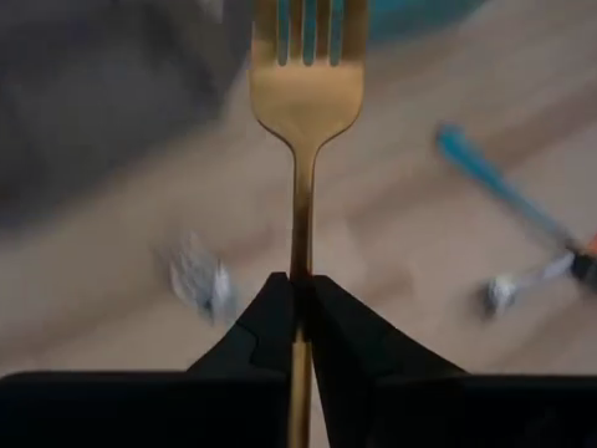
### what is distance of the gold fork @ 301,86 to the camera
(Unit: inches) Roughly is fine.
4 in.

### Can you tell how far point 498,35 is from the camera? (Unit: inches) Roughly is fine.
15 in.

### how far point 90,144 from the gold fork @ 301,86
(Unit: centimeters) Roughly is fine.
20 cm.

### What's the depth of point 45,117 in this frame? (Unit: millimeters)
242 mm.

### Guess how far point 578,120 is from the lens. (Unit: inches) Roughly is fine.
15 in.

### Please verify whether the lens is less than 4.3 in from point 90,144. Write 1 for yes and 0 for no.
0

